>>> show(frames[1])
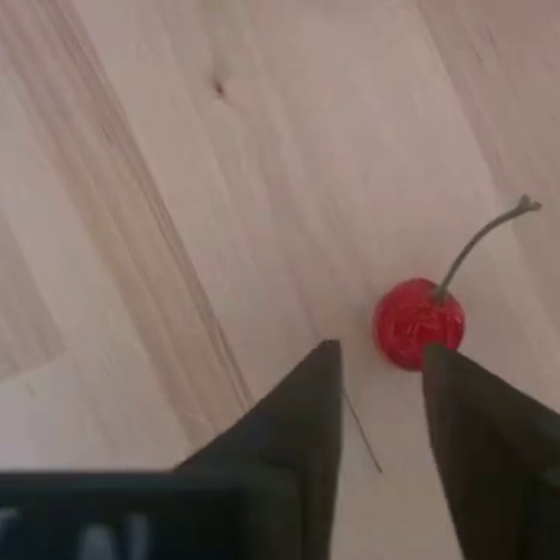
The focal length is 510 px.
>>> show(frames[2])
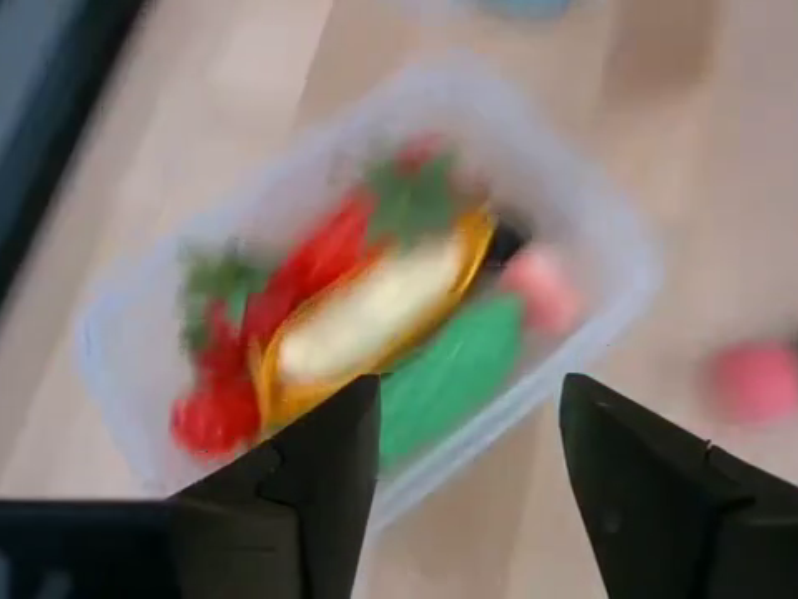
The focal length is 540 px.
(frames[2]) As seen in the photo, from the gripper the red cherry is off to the left.
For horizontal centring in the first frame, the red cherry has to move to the left.
